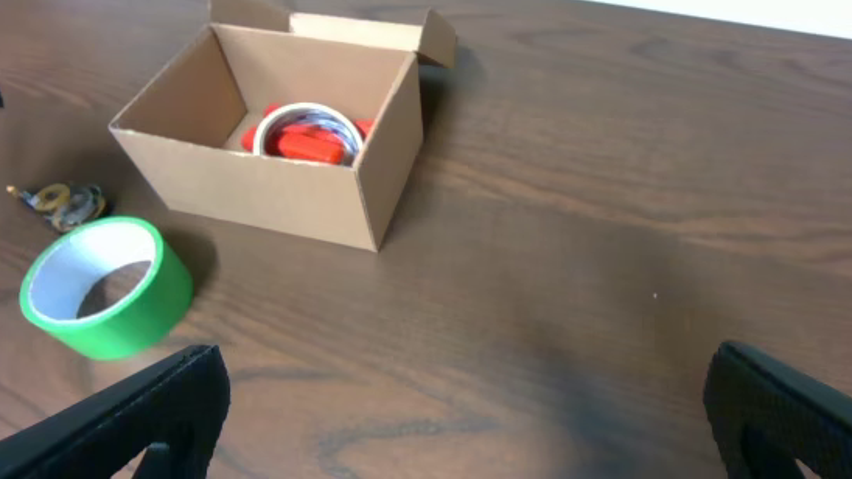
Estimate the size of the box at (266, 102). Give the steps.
Actual size ≈ 21.9 cm
Edge pixels: (154, 79), (422, 135)
Size in pixels = √((422 − 154)² + (135 − 79)²) = 274 px
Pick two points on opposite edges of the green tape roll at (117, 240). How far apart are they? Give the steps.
Actual size ≈ 10.0 cm
Edge pixels: (57, 239), (157, 339)
Size in pixels = √((157 − 57)² + (339 − 239)²) = 141 px
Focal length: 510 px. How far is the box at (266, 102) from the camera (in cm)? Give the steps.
Depth = focal length × actual size ÷ size in pixels = 510 × 21.9 ÷ 274 = 40.8 cm
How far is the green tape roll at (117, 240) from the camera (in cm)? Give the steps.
Depth = focal length × actual size ÷ size in pixels = 510 × 10.0 ÷ 141 = 36.2 cm
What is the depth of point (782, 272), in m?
0.39
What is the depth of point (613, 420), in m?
0.32
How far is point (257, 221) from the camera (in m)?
0.40
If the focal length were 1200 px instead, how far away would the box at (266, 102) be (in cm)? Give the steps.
Depth = focal length × actual size ÷ size in pixels = 1200 × 21.9 ÷ 274 = 95.9 cm
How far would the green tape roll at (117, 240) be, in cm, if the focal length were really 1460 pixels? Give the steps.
Depth = focal length × actual size ÷ size in pixels = 1460 × 10.0 ÷ 141 = 103.5 cm
